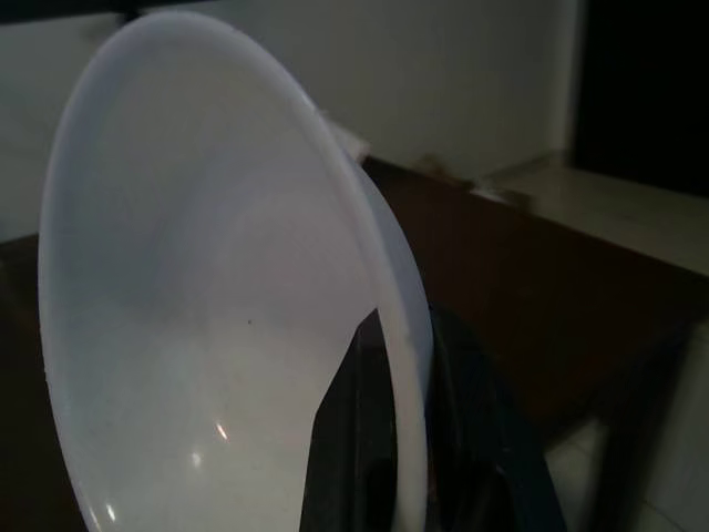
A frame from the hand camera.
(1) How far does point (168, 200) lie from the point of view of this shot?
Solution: 14.1 centimetres
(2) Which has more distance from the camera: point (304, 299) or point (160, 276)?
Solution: point (160, 276)
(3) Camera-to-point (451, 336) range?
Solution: 8.0 centimetres
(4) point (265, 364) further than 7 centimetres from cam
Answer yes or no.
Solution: yes
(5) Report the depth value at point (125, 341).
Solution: 15.6 centimetres
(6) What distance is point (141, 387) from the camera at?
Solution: 15.5 centimetres
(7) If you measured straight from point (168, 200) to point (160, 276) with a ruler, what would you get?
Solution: 2.8 centimetres
